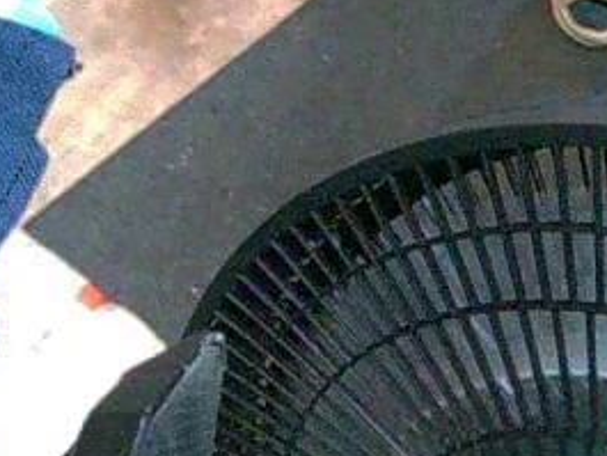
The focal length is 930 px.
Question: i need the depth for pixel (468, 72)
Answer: ~109.2 centimeters.

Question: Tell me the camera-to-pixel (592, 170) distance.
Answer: ~20.5 centimeters.

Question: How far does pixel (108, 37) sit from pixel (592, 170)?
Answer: ~79.4 centimeters.

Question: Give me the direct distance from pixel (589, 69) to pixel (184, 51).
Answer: ~53.7 centimeters.

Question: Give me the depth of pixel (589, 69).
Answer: ~117.7 centimeters.

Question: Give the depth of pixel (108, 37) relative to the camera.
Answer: ~93.7 centimeters.

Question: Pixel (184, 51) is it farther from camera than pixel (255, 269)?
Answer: Yep.

